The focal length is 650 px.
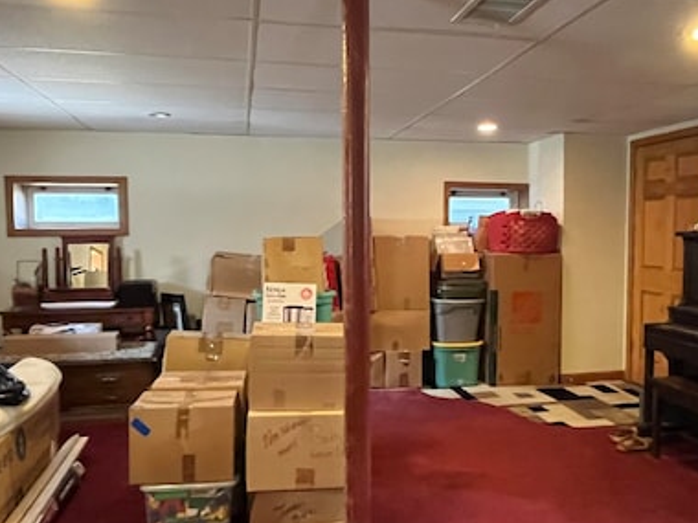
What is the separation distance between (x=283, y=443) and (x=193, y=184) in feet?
11.9

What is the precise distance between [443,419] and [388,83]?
2.24 metres

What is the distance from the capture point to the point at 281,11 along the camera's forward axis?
8.21ft

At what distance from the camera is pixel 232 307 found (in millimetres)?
5380

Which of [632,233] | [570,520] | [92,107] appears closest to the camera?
[570,520]

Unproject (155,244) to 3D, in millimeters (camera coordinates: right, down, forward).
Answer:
(-1645, -136, 5702)

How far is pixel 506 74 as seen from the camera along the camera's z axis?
340cm

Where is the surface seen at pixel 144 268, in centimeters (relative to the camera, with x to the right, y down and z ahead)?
(-174, 7, 570)

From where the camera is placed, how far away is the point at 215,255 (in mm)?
5540

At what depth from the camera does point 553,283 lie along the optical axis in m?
5.31

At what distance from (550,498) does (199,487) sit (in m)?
1.64

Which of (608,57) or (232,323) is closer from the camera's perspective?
(608,57)

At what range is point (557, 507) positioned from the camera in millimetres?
2965

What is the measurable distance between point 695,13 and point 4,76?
11.0ft

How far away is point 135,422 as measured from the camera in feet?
8.56

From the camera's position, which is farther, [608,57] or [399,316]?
[399,316]

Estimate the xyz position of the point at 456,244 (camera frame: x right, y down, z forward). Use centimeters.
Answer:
(93, -14, 558)

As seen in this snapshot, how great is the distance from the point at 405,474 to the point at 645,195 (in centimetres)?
320

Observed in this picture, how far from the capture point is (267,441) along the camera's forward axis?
255cm

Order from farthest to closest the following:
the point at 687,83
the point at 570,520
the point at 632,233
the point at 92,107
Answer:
the point at 632,233 → the point at 92,107 → the point at 687,83 → the point at 570,520

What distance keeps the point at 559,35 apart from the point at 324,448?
1962 millimetres

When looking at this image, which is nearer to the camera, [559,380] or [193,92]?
[193,92]

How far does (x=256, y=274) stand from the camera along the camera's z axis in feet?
17.9
